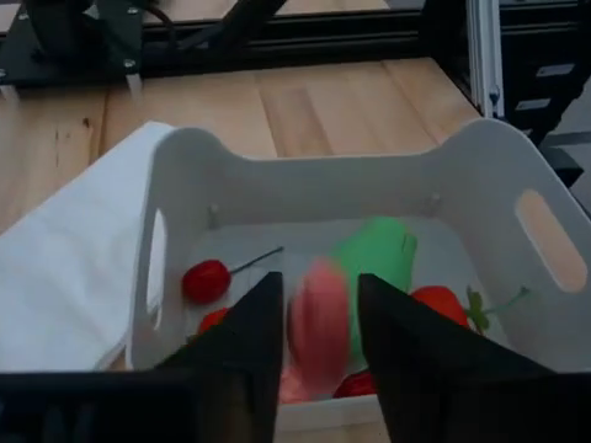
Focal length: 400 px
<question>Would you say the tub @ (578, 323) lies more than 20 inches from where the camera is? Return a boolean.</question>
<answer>False</answer>
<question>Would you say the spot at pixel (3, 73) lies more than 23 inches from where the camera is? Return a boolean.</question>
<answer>False</answer>
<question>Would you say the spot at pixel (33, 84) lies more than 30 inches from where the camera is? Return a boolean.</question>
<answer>False</answer>
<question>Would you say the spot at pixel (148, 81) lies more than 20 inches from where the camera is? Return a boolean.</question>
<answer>False</answer>
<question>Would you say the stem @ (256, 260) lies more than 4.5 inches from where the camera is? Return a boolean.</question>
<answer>True</answer>
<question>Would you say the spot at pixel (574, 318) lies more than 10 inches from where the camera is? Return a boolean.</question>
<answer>False</answer>
